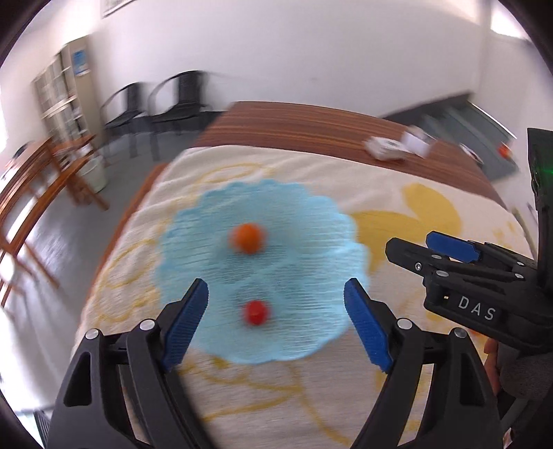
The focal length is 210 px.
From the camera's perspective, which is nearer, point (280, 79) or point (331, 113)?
point (331, 113)

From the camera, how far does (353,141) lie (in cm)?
48.7

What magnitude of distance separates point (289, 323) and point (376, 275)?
131 mm

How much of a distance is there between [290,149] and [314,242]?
0.266 meters

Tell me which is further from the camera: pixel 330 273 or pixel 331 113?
pixel 331 113

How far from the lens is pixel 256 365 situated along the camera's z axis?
0.179 meters

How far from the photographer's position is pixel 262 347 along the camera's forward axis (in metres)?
0.166

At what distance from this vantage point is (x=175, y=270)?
0.214 metres

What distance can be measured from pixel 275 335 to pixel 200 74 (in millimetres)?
2202

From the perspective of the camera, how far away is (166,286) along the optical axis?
0.189 metres

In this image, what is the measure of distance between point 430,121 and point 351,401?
6.896 feet

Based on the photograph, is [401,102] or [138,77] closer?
[401,102]

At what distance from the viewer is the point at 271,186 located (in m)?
0.271

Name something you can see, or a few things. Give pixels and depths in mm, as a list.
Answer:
- pale blue scalloped plate (304, 221): 264 mm
- small red fruit (256, 312): 192 mm
- orange fruit (247, 236): 238 mm
- striped wooden worktop (311, 127): 522 mm
- cream cloth (242, 390): 160 mm

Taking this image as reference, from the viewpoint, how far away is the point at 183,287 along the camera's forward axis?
0.209 metres

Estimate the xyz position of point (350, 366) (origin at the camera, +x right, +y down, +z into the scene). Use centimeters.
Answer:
(7.8, 14.4, 17.5)

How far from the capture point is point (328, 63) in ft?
4.471

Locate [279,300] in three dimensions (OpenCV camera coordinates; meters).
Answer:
(0.005, 0.080, 0.224)
